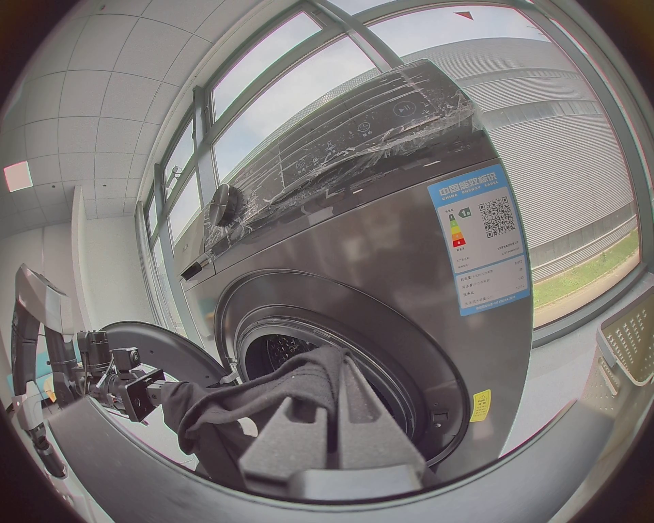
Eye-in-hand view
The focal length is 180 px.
1. Which is the far one, the point at (360, 362) or the point at (229, 233)?
The point at (229, 233).
2. Report the depth value at the point at (254, 336).
10.0 in.
3. Compute the depth of the point at (307, 304) in camera coordinates.
7.9 in.
4. Which one is more in the foreground, the point at (393, 411) or the point at (185, 352)?
The point at (393, 411).
5. Using depth, how far is the point at (393, 411) from the point at (360, 362)?
3.5 in.
6. Tell me how far it is between the point at (229, 233) and the point at (185, 352).
11.0 in.
7. Work out how far the point at (343, 204) is from the camera's viewpoint.
5.9 in.
